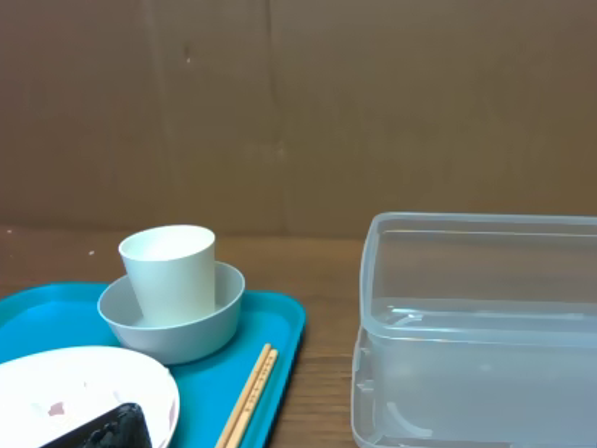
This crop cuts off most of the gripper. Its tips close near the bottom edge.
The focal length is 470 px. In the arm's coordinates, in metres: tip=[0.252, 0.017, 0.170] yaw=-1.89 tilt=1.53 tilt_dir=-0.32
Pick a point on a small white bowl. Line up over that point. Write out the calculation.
Small white bowl: pixel (180, 342)
Where the gripper would land: below the image
Error right in the image ~ -0.150 m
Error up in the image ~ 0.230 m
Image right, in the arm's axes = (cos(yaw), sin(yaw)) = (cos(-1.89), sin(-1.89)) = (-0.314, -0.949)
Image up, in the arm's axes = (-sin(yaw), cos(yaw)) = (0.949, -0.314)
Move = error right * image right + error up * image up = -0.150 * (-0.314, -0.949) + 0.230 * (0.949, -0.314) = (0.265, 0.070) m
Goal = tip + move = (0.252, 0.017) + (0.265, 0.070) = (0.517, 0.087) m
Length of the move = sqrt(0.265**2 + 0.070**2) = 0.274 m
Lined up already (within 0.02 m)? 0.274 >= 0.02, so no
